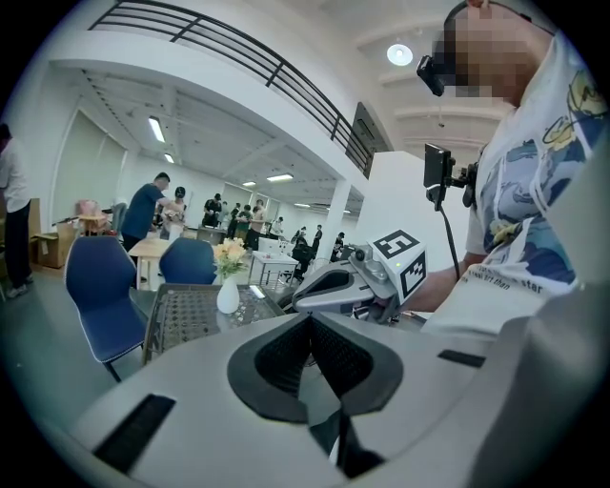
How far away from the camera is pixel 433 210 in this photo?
2513 millimetres

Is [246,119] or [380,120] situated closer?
[246,119]

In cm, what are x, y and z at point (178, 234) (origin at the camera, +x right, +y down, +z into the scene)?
(-181.3, -11.8, 165.0)

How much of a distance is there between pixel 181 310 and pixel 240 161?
4394 millimetres

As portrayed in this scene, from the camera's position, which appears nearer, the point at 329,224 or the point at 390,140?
the point at 329,224

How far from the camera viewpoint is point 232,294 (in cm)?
59.2

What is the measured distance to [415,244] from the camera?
0.536 feet

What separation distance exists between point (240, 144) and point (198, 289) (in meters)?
3.377

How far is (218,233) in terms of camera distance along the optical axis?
12.788ft

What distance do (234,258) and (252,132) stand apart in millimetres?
2816

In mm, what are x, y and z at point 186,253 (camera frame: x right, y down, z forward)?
(-909, 74, 905)

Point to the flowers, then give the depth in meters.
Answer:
[229, 253], 0.546 meters

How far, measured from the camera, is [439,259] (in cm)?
239.9

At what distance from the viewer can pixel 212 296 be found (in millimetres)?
683

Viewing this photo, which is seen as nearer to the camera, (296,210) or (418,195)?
(418,195)

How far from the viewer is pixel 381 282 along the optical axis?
0.174 meters

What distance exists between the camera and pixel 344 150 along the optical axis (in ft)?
9.626

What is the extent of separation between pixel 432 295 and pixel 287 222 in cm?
586.9
